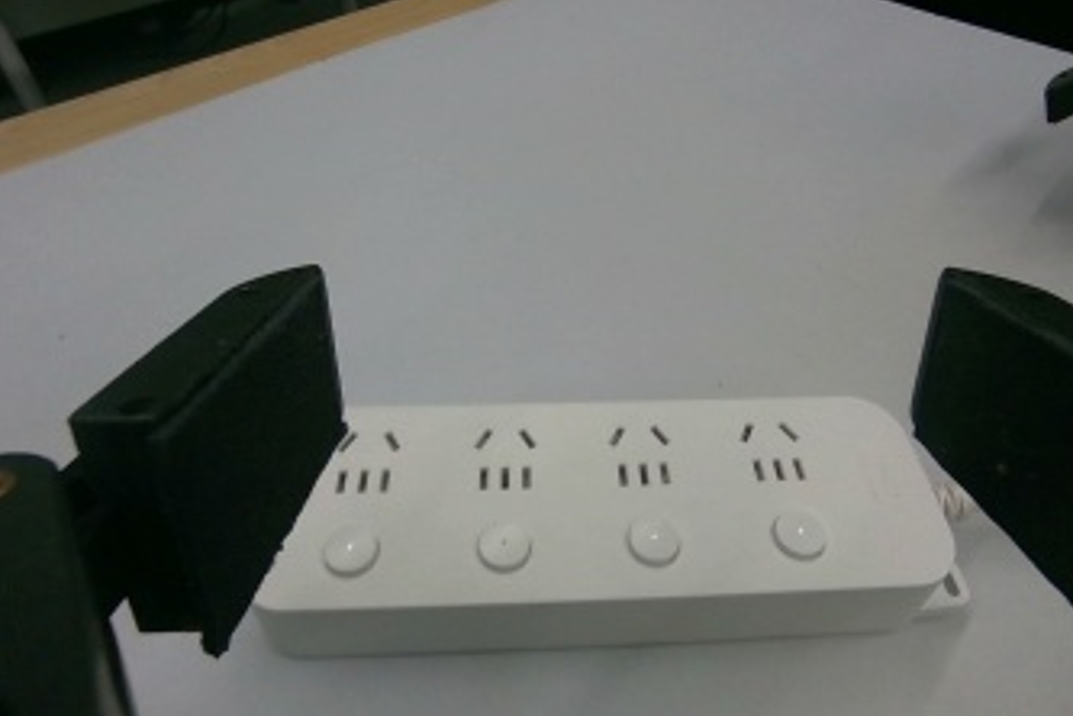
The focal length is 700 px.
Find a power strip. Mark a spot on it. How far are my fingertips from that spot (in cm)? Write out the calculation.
Where the fingertips would meet: at (639, 348), depth: about 11.2 cm
Power strip: at (517, 527), depth: about 19.8 cm
Forward = object depth - fingertip depth = 19.8 - 11.2 = 8.6 cm
Right of the fingertips: about -2.7 cm
Down from the fingertips: about 5.2 cm
Straight-line distance = sqrt(forward^2 + right^2 + down^2) = sqrt(8.6^2 + (-2.7)^2 + 5.2^2) = 10.4 cm
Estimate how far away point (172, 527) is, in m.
0.065
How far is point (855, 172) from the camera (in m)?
0.395
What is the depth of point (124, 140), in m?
0.400
